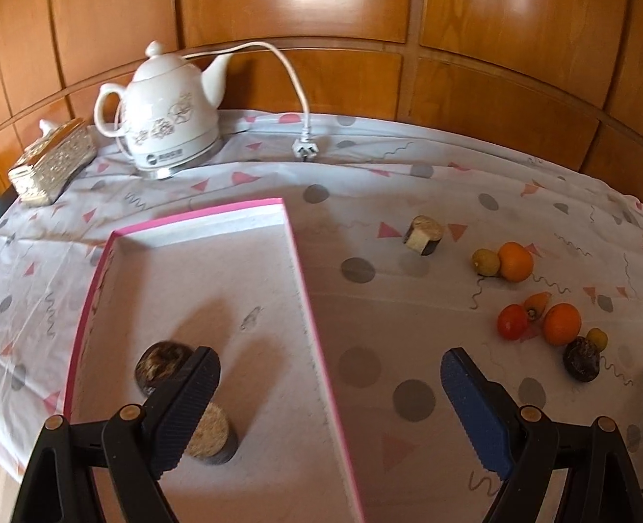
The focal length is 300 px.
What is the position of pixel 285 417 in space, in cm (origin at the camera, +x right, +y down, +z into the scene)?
(-2.3, 9.7, 17.0)

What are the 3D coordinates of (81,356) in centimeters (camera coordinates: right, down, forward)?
(-18.5, 7.2, 16.8)

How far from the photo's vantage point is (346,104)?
43.3cm

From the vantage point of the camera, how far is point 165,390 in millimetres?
76

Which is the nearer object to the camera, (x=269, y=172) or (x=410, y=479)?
(x=410, y=479)

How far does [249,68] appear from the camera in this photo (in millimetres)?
406

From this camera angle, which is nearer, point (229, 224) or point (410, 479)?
point (410, 479)

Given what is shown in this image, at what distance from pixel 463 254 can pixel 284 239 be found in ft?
0.58

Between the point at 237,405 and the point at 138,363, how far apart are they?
0.07 metres

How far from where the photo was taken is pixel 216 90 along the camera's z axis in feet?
1.17

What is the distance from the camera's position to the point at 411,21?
31.8cm

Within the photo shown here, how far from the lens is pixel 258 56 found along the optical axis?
389 millimetres

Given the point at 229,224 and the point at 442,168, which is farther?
the point at 442,168

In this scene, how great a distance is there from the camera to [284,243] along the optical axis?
27.4 cm

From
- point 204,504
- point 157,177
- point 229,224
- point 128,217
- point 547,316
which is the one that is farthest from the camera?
point 157,177

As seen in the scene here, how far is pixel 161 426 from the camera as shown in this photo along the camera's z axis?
0.06 m

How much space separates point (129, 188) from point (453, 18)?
0.53 metres

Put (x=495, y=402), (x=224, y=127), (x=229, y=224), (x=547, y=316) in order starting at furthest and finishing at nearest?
(x=224, y=127) > (x=229, y=224) > (x=547, y=316) > (x=495, y=402)

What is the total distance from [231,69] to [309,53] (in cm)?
13.3

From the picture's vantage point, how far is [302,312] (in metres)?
0.22

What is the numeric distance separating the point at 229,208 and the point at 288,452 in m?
0.21

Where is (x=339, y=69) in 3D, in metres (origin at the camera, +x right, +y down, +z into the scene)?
(0.025, -0.292, 0.393)

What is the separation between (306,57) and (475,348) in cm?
44.3
